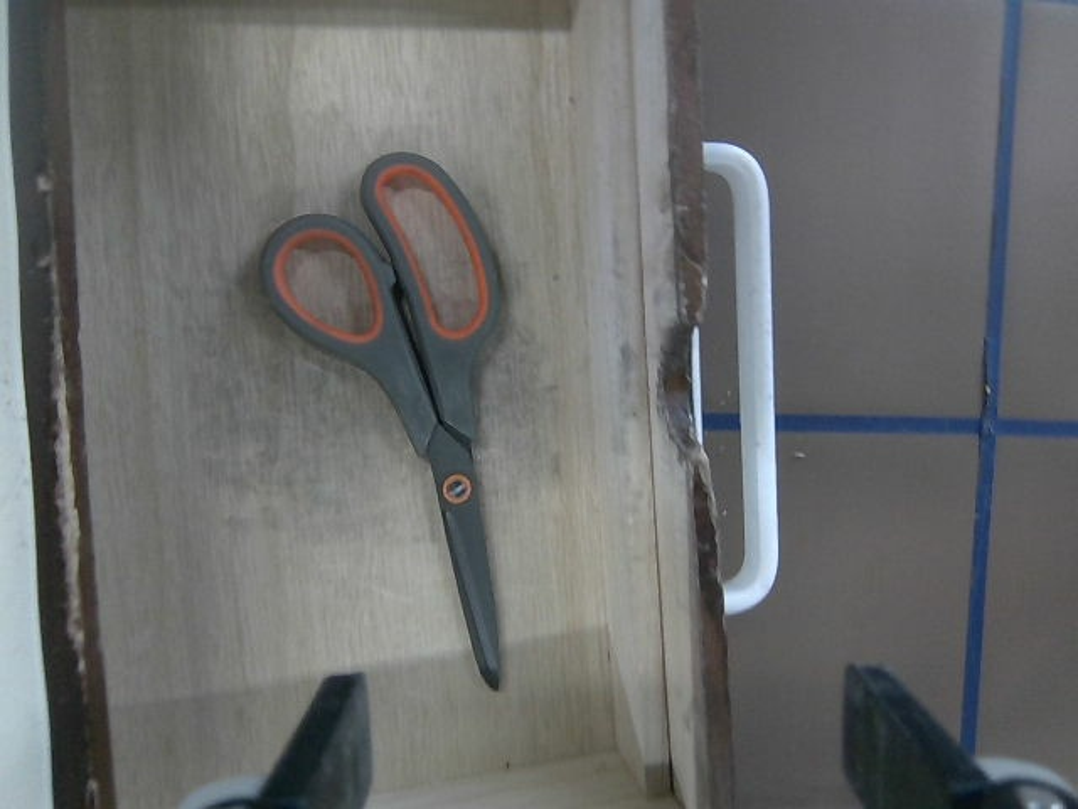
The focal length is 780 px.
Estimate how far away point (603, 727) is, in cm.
30.9
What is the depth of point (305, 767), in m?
0.113
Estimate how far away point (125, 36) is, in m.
0.257
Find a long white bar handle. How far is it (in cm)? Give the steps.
Location: (728, 160)
Opposite edges: (734, 147), (755, 605)
Apparent size = √((755 − 734)² + (605 − 147)²) = 458 px
Physical size ≈ 15.9 cm
Distance from the camera = focal length × physical size ÷ apparent size = 780 × 15.9 ÷ 458 = 27.1 cm
